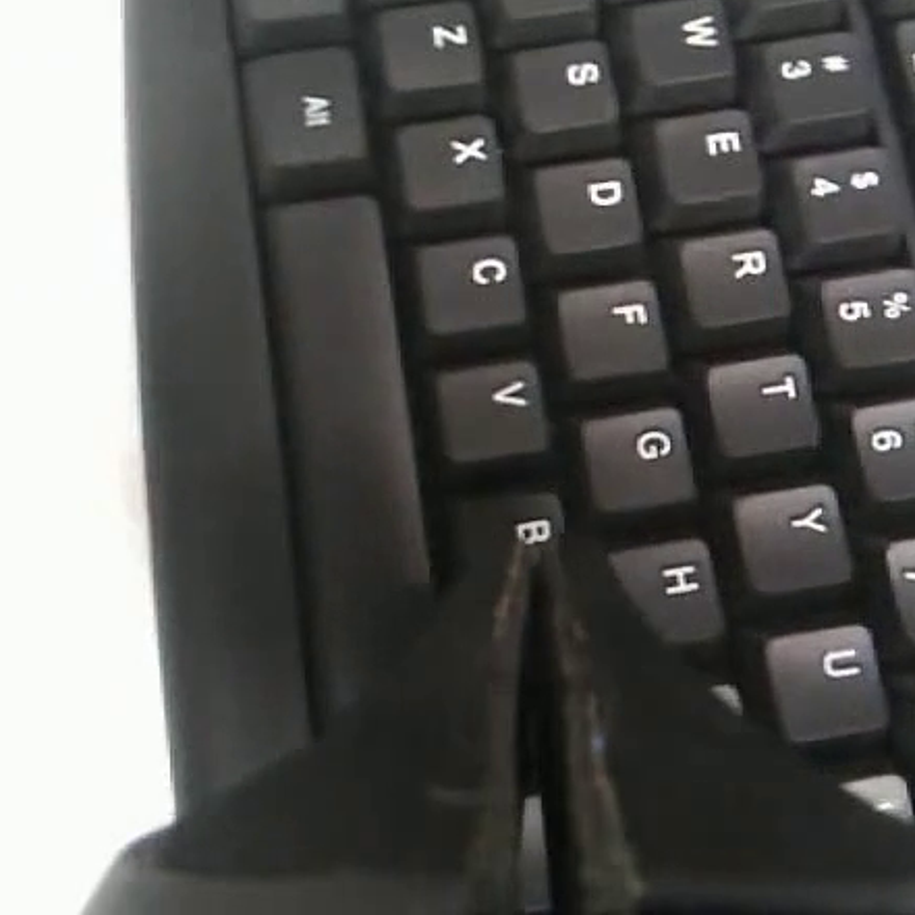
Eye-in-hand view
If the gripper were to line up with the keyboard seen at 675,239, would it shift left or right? Right!
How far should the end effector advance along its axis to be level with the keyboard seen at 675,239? Around 45 mm to go.
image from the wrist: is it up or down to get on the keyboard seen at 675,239 Up in the wrist-cam view.
